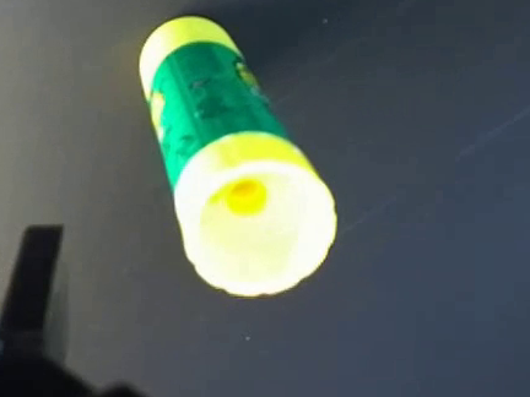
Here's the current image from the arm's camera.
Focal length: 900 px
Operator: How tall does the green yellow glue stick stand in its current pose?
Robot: Its top is 11.6 cm up.
